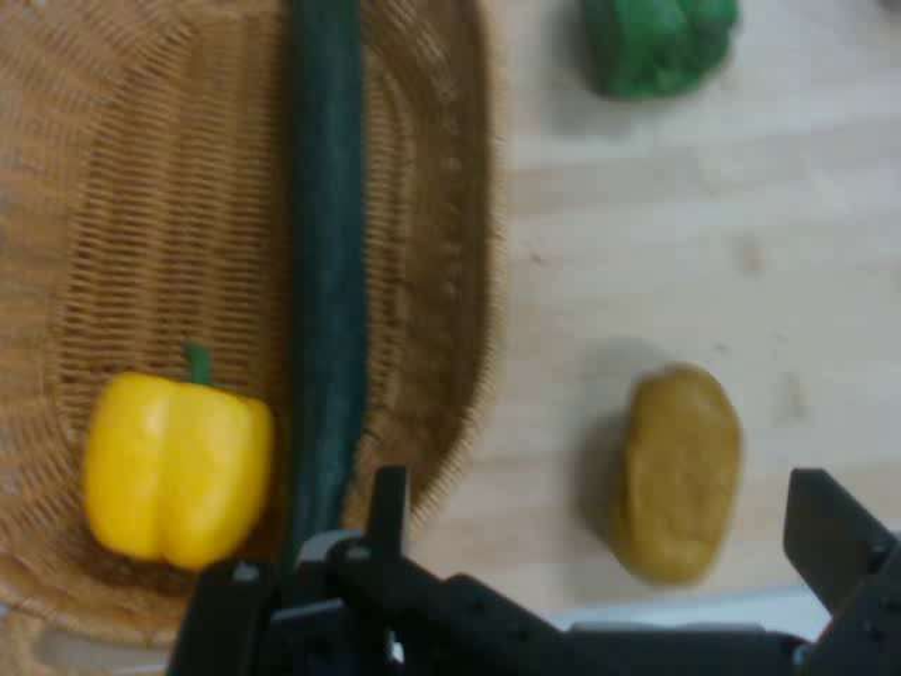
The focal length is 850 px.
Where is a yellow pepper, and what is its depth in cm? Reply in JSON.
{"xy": [176, 468], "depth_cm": 34.2}
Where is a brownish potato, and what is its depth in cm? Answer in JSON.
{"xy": [677, 472], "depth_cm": 34.9}
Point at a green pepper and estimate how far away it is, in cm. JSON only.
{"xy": [659, 42], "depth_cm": 39.8}
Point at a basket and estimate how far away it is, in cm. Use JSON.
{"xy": [466, 211], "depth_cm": 38.6}
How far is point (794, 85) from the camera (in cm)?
44.2
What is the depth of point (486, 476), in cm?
39.7
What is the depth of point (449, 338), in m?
0.39
